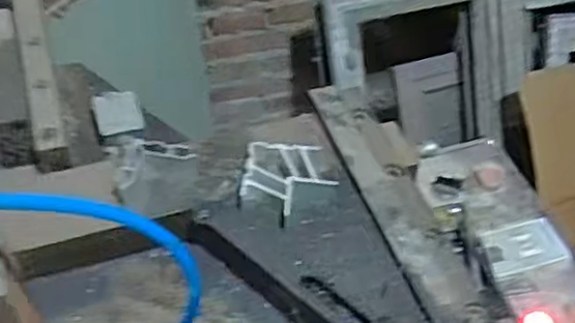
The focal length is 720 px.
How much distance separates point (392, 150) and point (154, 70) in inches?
35.03

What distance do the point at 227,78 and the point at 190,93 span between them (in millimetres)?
98

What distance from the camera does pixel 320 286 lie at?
1.933ft

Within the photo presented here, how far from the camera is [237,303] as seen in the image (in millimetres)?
628

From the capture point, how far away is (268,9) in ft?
5.05

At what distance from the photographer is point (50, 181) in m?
0.67

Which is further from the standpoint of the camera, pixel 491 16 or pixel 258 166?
pixel 491 16

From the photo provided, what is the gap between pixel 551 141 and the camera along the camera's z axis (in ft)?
4.78

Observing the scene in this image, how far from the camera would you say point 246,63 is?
159.8 centimetres

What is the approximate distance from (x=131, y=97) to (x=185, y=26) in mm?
740

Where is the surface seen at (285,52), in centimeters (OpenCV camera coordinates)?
(-0.5, -24.3, 160.6)

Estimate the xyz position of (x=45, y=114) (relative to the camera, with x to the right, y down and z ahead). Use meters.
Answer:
(-0.235, -0.046, 0.698)

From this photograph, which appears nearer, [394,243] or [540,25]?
[394,243]

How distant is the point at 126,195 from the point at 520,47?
1.01 metres

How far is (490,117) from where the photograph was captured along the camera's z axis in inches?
57.37

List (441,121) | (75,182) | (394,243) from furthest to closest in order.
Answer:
(441,121) > (75,182) > (394,243)

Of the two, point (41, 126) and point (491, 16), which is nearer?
point (41, 126)

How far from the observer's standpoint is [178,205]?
0.65m

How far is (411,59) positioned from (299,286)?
100.7cm

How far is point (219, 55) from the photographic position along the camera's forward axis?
61.82 inches

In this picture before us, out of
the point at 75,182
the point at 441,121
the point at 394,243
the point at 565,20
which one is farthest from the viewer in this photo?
the point at 441,121

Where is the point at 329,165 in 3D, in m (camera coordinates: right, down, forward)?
(0.039, 0.003, 0.670)

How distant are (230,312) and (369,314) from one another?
12.6cm
